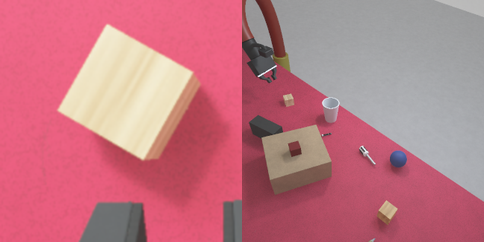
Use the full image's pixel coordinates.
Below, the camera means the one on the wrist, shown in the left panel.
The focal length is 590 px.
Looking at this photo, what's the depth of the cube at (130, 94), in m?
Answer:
0.236
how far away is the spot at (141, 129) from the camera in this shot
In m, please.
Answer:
0.234
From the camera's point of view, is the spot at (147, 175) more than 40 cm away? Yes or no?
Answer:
No.
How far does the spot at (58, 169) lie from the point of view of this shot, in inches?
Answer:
11.1
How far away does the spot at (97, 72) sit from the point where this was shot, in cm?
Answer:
23.9
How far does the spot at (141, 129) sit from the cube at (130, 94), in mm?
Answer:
15
